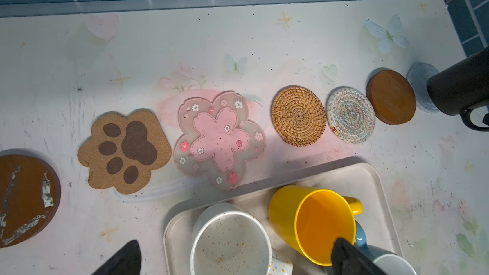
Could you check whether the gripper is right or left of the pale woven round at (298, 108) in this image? Left
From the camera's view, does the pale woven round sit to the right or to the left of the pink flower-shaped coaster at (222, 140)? Right
